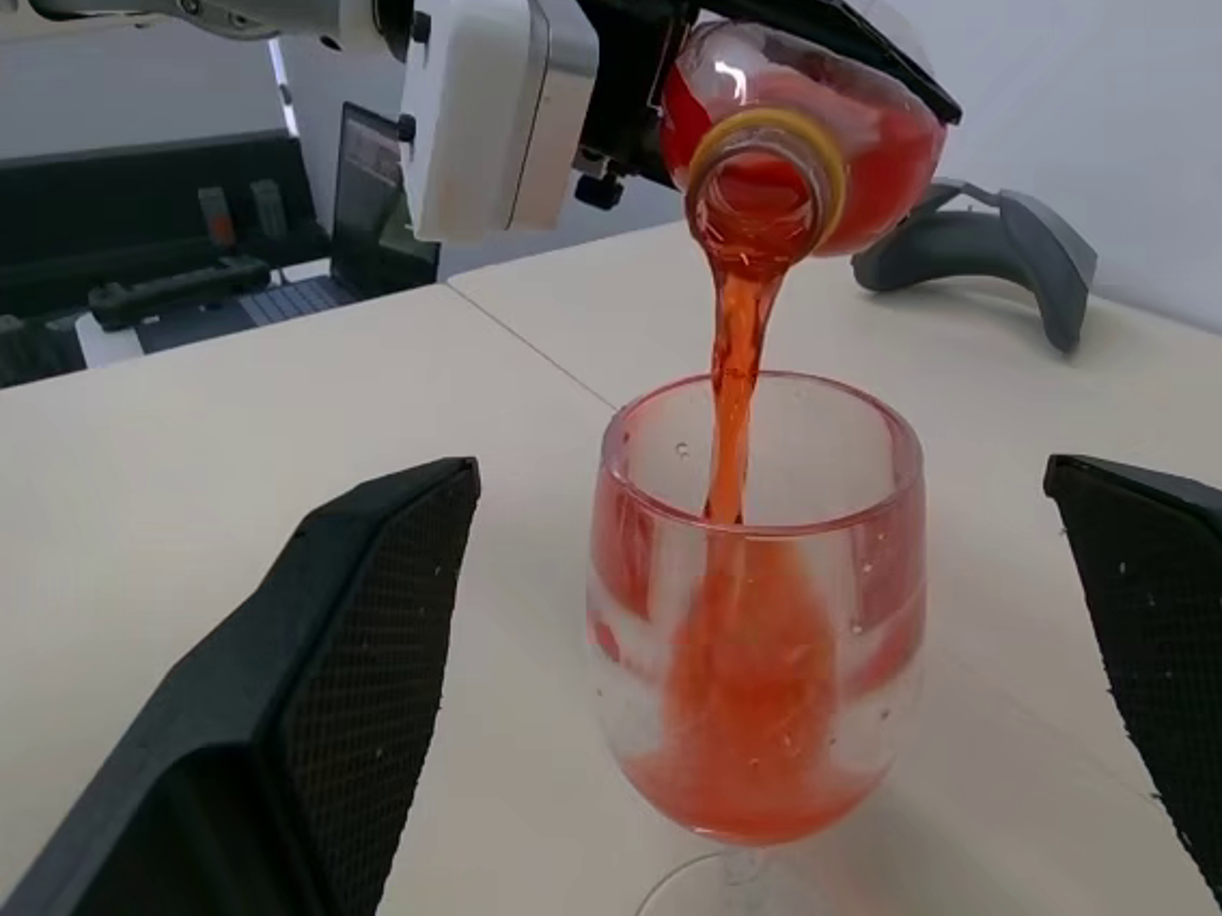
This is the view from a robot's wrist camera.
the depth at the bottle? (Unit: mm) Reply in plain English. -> About 167 millimetres.
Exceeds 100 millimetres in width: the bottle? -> no
